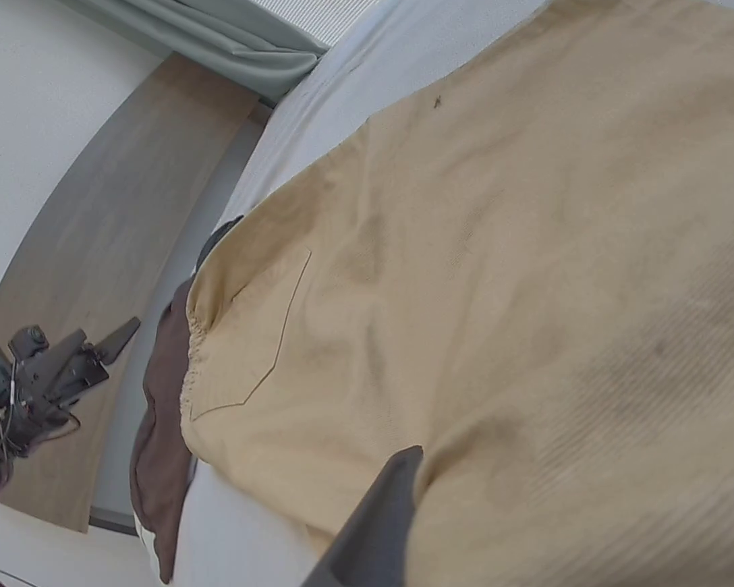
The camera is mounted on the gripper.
Relative to the camera, the spot at [152, 196] sits at a depth of 949 mm.
From the lens, the spot at [260, 78] is about 1086 mm away.
Straight-line distance, the spot at [384, 39] to the spot at [294, 54]: 756 mm.
